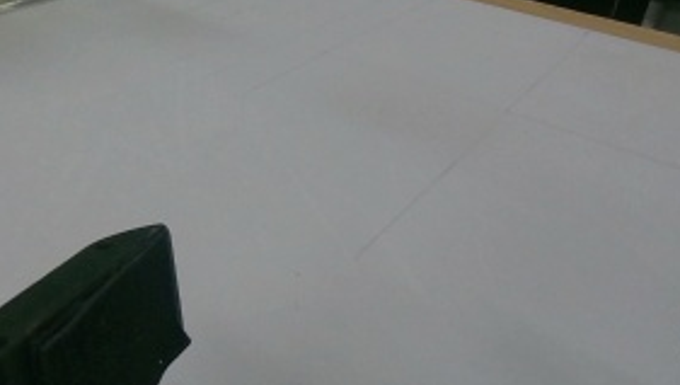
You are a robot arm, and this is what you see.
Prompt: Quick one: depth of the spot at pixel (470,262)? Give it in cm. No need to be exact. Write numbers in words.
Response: Eighteen centimetres.

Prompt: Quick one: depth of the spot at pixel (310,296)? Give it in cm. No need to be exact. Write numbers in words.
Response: Seventeen centimetres.

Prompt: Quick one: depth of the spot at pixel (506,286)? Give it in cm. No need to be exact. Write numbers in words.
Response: Seventeen centimetres.

